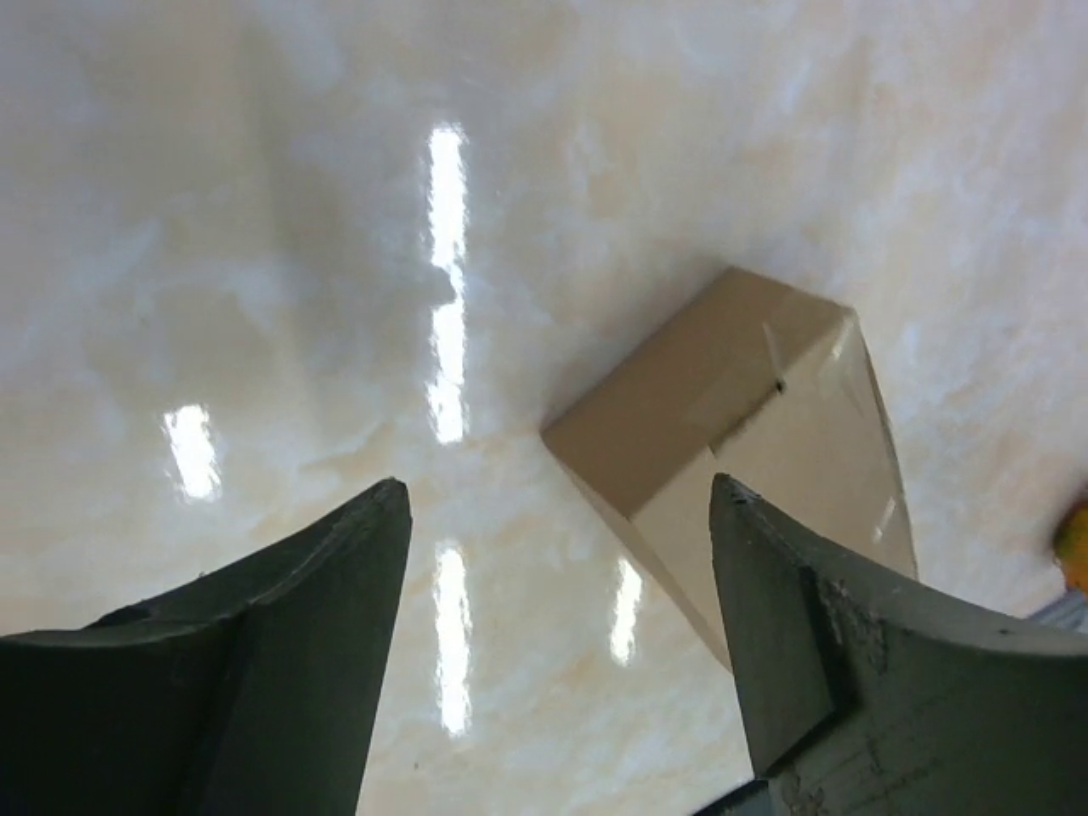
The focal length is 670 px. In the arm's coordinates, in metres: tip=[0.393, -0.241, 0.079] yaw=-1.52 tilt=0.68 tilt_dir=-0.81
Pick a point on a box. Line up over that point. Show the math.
Box: pixel (753, 386)
Going straight down, the gripper lands at: (449, 395)
Gap right in the picture ≈ 0.075 m
Gap up in the picture ≈ 0.003 m
Picture right, in the arm's axes = (cos(yaw), sin(yaw)) = (cos(-1.52), sin(-1.52)) = (0.051, -0.999)
Picture up, in the arm's axes = (-sin(yaw), cos(yaw)) = (0.999, 0.051)
Move = gap right × picture right + gap up × picture up = 0.075 × (0.051, -0.999) + 0.003 × (0.999, 0.051) = (0.007, -0.075) m
Goal = tip + move = (0.393, -0.241) + (0.007, -0.075) = (0.400, -0.316) m
Length of the move = √(0.007² + (-0.075)²) = 0.075 m
Already lined up (within 0.02 m)? 0.075 ≥ 0.02, so no
